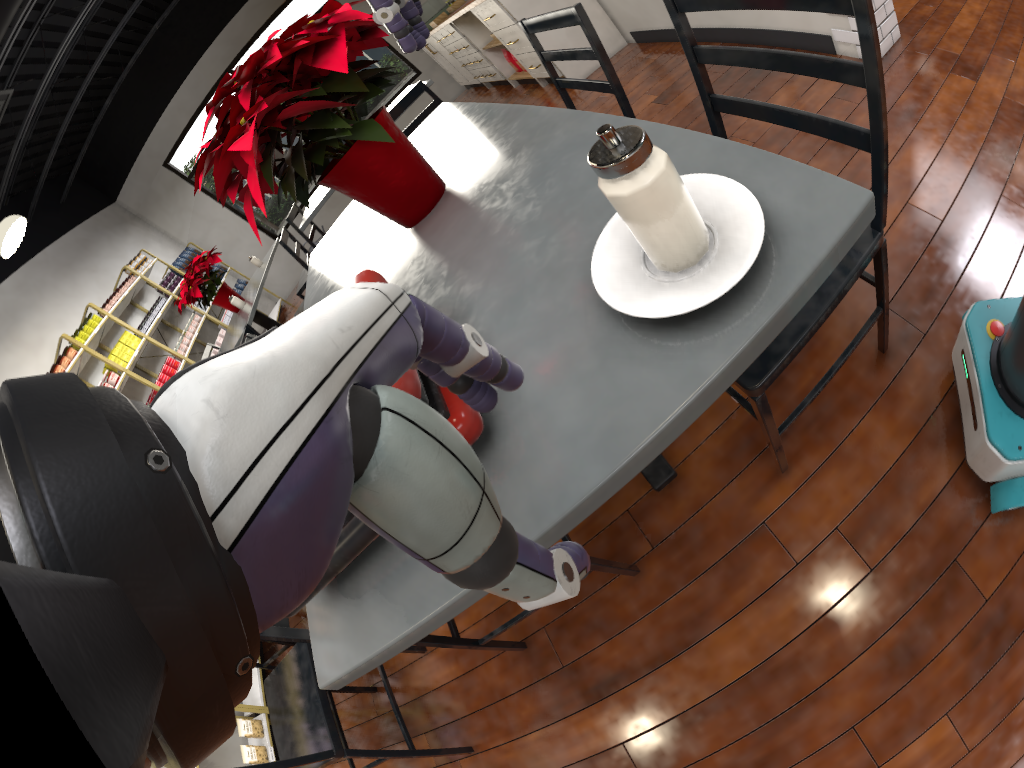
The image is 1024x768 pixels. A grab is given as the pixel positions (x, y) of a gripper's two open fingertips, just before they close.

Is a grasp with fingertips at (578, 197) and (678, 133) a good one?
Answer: Yes

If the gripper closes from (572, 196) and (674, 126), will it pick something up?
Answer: Yes

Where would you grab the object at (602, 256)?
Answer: [[588, 190], [669, 140]]

